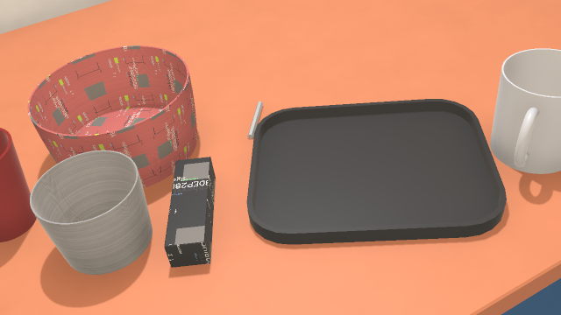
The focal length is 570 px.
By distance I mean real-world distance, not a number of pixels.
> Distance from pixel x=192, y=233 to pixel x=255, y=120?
210 mm.
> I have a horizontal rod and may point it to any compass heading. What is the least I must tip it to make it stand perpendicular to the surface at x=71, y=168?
2°.
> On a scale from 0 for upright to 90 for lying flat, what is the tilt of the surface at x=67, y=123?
7°.
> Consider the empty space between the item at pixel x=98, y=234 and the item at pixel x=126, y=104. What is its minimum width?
11 mm.
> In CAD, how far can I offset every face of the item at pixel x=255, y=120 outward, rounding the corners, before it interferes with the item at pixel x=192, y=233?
73 mm.
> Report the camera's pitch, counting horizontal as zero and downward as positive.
40°.
